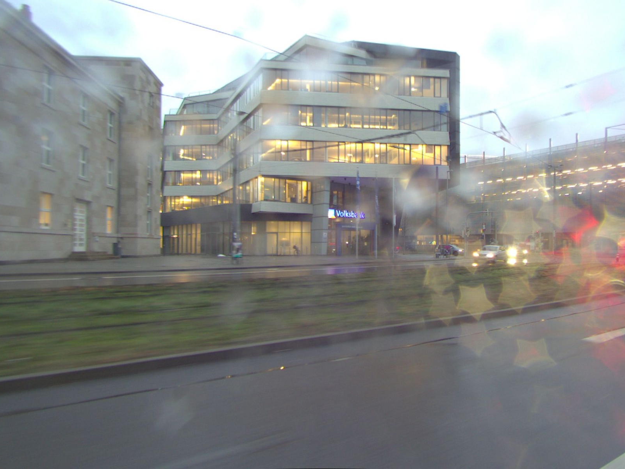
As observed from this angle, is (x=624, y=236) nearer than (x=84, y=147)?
No

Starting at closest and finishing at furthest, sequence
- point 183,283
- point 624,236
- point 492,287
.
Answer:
point 492,287, point 183,283, point 624,236

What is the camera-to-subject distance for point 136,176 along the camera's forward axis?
3142 centimetres

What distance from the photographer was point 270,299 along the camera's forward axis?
355 inches

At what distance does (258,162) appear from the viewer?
40797 millimetres

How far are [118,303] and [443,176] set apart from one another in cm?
4001

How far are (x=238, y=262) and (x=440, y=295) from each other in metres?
13.6

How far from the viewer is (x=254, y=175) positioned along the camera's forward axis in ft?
140

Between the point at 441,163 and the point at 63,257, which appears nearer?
the point at 63,257

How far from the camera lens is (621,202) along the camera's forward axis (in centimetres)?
7619

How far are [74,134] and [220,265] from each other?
565 inches

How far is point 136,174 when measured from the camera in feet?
103

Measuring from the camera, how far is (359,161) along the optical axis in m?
41.6

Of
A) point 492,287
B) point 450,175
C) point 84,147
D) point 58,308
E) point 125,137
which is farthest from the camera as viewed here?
point 450,175

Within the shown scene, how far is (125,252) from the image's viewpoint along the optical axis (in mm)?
31129

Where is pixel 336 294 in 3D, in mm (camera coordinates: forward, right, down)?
(9925, 624, 1504)

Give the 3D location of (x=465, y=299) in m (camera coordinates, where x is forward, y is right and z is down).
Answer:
(8.96, 3.62, 1.47)

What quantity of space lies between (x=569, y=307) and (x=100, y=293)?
11.5m

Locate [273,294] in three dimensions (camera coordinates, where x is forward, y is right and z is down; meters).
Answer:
(10.16, -1.03, 1.52)

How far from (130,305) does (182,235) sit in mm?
35905

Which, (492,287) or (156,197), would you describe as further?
(156,197)

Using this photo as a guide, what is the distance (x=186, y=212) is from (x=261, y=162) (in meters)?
14.8

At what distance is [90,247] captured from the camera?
85.5ft
